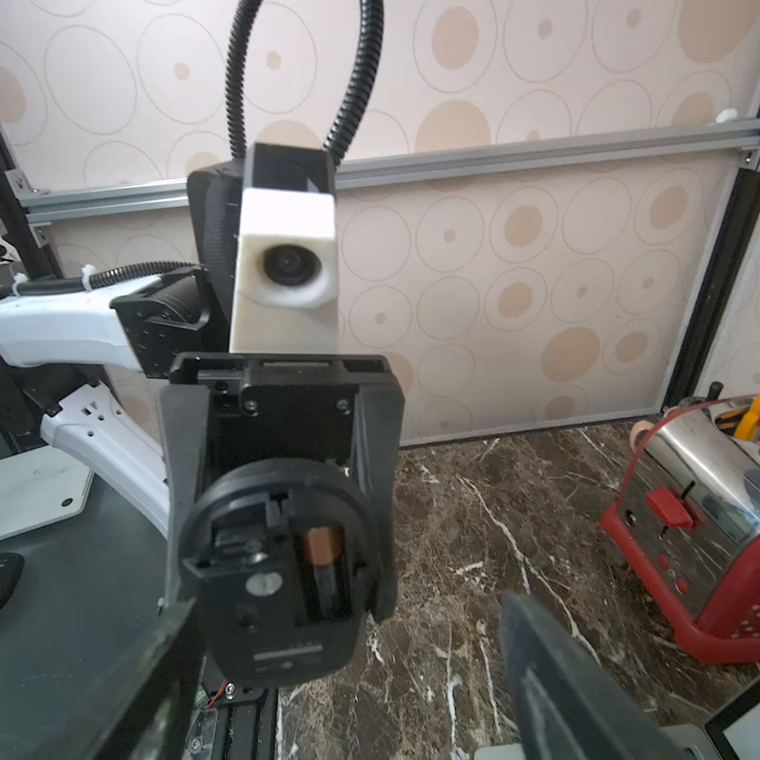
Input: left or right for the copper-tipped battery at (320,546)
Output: left
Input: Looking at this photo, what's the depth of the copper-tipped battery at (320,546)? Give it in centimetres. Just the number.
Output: 12.6
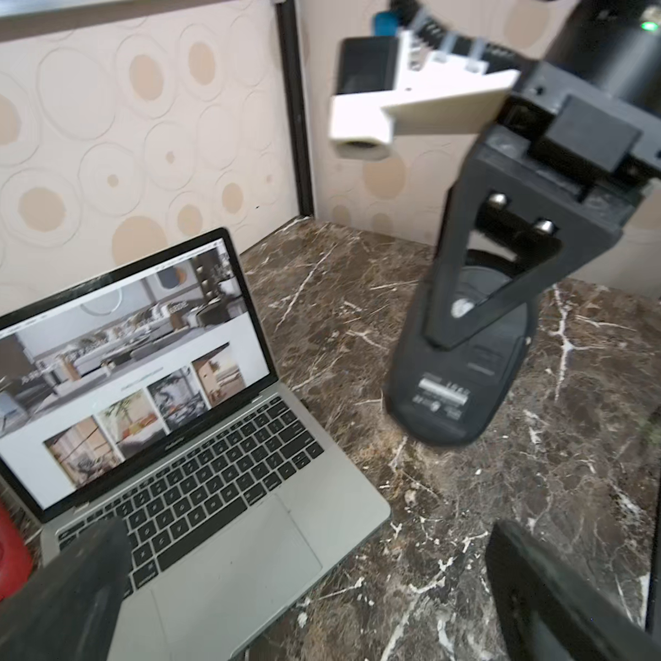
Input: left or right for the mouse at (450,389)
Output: right
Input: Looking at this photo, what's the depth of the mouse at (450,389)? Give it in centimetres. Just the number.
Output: 18.0
